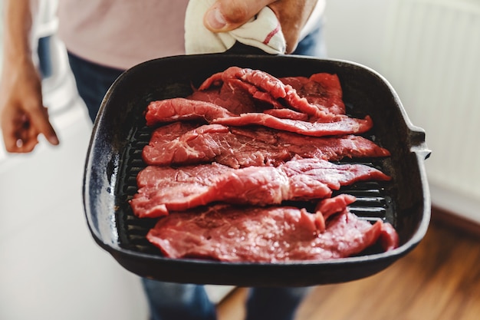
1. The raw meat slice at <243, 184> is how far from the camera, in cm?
64.2 cm
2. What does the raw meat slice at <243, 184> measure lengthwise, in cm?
20.0 cm
